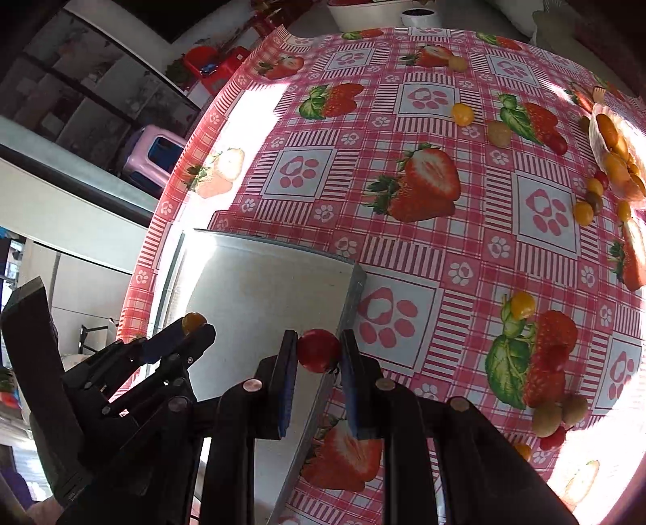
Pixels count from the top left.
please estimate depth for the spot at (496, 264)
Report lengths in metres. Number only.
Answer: 0.154
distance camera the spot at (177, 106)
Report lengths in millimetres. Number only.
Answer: 1382
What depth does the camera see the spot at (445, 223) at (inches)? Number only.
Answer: 7.0
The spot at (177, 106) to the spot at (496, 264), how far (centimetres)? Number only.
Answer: 218.1
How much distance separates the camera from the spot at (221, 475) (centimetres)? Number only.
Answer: 3.9
